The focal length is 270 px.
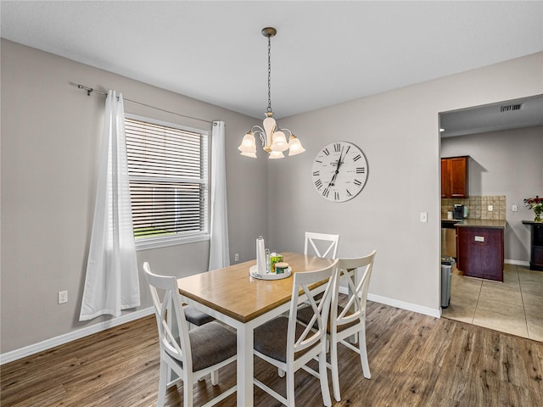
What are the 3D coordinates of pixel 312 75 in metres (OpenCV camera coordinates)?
(0.44, -1.38, 2.93)

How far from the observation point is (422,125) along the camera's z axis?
3135mm

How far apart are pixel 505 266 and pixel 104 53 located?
6945 mm

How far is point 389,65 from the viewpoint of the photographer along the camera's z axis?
272 centimetres

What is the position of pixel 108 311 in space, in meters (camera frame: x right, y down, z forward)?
(-1.64, 1.09, 2.74)

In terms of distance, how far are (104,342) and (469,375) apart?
3112 millimetres

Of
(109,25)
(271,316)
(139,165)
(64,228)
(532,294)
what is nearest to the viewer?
(271,316)

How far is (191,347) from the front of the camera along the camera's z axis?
5.33 feet

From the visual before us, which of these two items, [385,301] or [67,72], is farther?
[385,301]

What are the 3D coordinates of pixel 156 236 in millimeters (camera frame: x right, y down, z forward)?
(-1368, 399, 3246)

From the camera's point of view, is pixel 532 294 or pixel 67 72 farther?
pixel 532 294

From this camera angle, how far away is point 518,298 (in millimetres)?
3523

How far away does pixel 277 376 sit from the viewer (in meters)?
2.05

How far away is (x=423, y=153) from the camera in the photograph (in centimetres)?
313

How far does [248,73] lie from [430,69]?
6.18 ft

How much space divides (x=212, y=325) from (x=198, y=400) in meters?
0.51

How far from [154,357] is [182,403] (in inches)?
25.5

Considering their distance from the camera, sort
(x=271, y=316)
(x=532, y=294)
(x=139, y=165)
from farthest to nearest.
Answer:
(x=532, y=294), (x=139, y=165), (x=271, y=316)

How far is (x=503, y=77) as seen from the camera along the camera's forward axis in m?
2.66

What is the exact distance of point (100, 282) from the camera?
268cm

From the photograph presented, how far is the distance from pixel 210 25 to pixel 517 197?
19.7 feet

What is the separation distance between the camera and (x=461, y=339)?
2.58 meters
